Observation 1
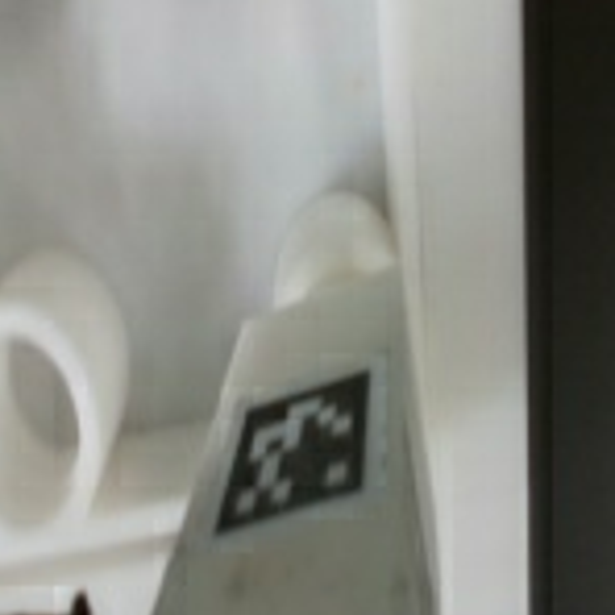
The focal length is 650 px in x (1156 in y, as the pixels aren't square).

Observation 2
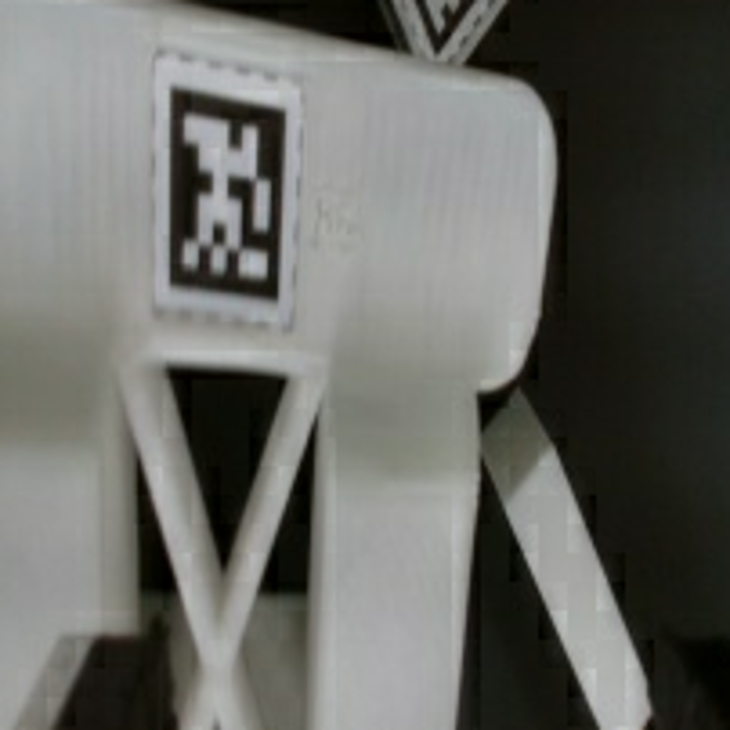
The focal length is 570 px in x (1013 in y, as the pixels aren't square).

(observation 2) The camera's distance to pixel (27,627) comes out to 126 mm.
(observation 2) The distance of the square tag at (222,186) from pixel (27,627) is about 72 mm.
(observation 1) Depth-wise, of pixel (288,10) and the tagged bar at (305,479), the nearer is the tagged bar at (305,479).
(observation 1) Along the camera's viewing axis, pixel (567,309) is 166 mm out.
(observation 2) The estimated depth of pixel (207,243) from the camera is 110 mm.
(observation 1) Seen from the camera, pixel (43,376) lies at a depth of 166 mm.
